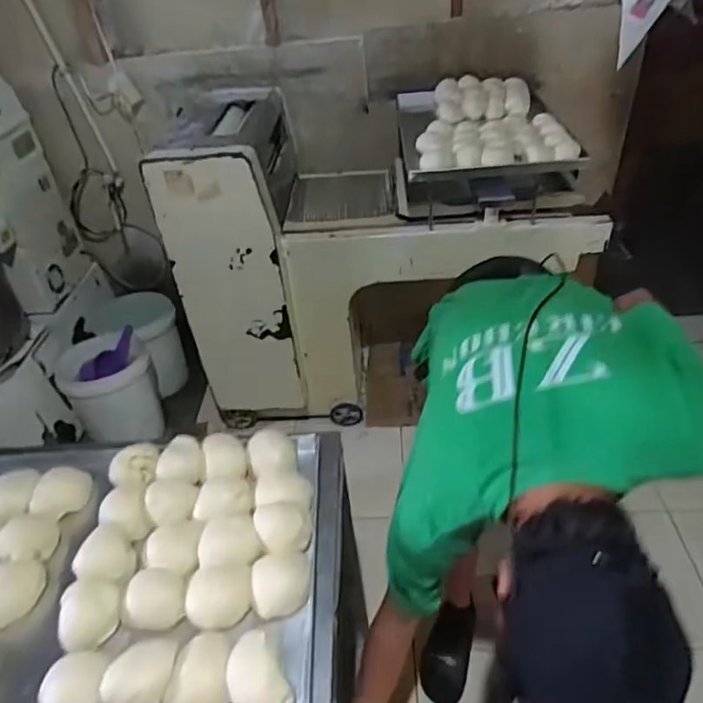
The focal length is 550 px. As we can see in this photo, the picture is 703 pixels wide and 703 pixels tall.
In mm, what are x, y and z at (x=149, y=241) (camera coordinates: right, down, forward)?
(-893, -486, 2423)

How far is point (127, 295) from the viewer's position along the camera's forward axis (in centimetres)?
250.0

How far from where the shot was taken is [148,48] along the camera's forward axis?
6.847 ft

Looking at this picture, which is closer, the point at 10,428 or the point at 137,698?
the point at 137,698

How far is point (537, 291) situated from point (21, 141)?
2.00 meters

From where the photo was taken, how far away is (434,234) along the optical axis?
163.6 centimetres

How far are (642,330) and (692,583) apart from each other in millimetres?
1215

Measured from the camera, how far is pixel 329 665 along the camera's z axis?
65.3 centimetres

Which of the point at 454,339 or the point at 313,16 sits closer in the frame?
the point at 454,339

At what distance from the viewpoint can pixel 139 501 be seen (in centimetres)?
80.3

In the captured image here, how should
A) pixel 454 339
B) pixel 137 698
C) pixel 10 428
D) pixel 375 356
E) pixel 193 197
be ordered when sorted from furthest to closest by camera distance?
pixel 375 356 > pixel 10 428 > pixel 193 197 > pixel 454 339 > pixel 137 698

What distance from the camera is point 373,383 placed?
8.467 feet

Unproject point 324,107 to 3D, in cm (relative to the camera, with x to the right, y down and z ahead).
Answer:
(-10.5, -93.8, 211.0)

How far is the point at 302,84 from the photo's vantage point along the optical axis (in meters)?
2.08

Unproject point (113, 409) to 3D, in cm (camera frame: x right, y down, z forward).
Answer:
(-89.2, 21.7, 205.7)

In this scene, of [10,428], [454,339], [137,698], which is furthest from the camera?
[10,428]

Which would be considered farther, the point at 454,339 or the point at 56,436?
the point at 56,436

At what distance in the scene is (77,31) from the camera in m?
1.96

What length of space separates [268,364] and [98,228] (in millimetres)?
1097

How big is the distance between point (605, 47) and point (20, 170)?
214.1 cm

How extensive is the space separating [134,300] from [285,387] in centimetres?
99.7

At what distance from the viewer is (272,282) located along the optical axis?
1.68m

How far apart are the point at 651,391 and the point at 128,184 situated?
7.249ft
